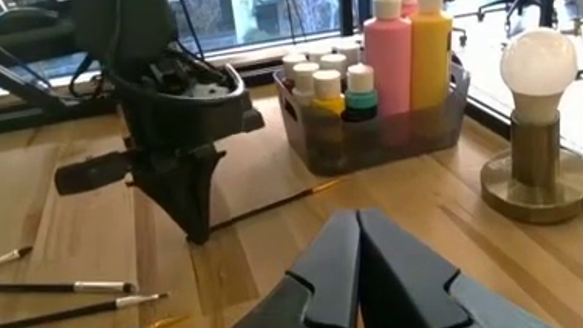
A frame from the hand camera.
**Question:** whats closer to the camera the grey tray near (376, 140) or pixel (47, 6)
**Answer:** The grey tray near (376, 140) is closer to the camera.

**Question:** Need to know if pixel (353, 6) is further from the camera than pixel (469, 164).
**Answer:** yes

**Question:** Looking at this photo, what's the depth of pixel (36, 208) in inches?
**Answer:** Maybe 20.4 inches.

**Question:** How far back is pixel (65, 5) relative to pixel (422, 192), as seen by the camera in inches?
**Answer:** About 22.6 inches.

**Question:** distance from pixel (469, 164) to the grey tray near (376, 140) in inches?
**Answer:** 4.0 inches

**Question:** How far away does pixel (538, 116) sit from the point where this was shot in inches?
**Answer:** 15.7 inches, roughly.

